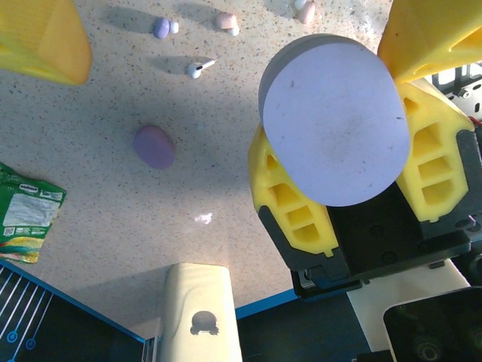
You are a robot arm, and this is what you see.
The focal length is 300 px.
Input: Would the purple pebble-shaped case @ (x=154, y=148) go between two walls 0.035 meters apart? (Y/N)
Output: N
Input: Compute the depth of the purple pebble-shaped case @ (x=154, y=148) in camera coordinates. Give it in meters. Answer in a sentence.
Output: It's roughly 0.373 meters from the lens.
